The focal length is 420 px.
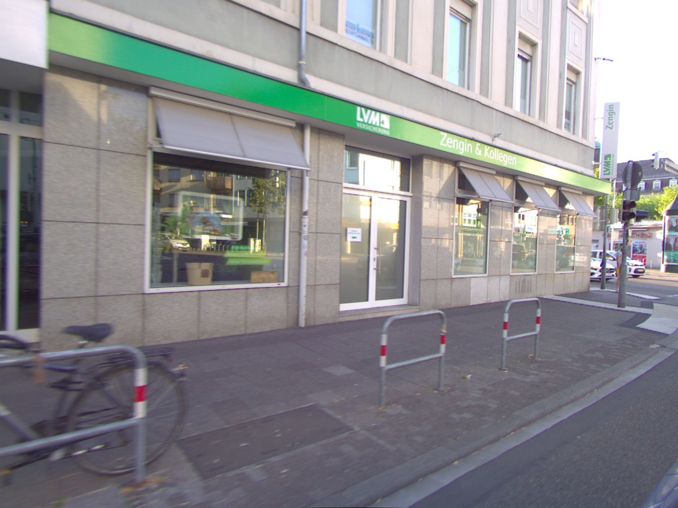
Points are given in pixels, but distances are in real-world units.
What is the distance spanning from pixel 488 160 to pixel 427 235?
2.42 m

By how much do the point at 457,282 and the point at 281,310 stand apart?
459 centimetres

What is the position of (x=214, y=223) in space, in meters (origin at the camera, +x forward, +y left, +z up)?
(6.74, 1.96, 0.46)

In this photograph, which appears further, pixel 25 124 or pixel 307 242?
pixel 307 242

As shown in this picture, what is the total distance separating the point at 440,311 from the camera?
8730 mm

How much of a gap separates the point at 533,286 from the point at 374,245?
594cm

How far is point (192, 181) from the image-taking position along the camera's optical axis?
10569mm

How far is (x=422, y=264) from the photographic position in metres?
8.90

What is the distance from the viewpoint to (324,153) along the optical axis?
7.24 meters

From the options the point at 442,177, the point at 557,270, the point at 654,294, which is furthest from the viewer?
the point at 654,294

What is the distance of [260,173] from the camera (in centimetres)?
758

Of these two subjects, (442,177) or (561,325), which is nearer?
(561,325)

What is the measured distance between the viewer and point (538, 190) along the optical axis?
36.5 ft

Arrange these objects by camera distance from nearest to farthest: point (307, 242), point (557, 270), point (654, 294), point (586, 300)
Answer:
point (307, 242)
point (586, 300)
point (557, 270)
point (654, 294)

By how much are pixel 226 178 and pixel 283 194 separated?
7.82ft

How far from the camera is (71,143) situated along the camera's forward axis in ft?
16.5

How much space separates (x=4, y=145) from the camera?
6.03m

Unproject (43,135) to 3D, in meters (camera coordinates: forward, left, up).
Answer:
(4.89, 3.35, 1.29)

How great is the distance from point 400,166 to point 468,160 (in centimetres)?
163

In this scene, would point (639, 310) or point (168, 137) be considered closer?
point (168, 137)

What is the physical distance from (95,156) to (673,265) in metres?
36.1

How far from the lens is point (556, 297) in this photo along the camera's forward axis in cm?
1151

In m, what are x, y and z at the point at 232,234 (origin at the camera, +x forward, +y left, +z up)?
(6.69, 1.67, 0.29)
